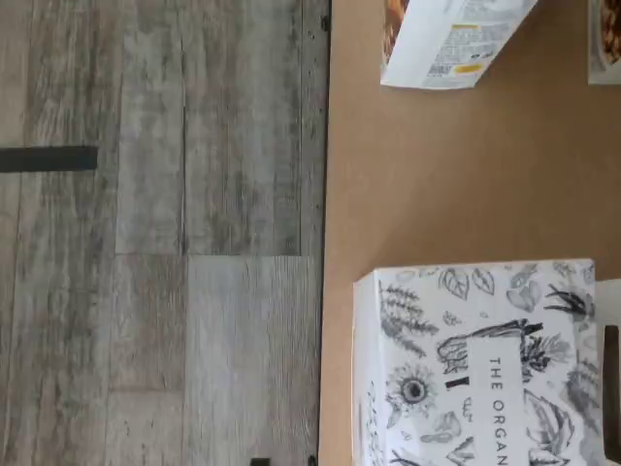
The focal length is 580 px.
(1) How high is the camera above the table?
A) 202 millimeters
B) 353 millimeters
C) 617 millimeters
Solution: B
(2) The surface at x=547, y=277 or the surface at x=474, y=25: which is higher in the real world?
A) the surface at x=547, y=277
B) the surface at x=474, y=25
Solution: A
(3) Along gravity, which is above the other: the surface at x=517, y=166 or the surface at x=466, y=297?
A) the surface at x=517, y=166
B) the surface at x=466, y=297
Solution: B
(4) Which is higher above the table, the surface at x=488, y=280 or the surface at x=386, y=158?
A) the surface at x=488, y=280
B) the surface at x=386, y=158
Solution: A
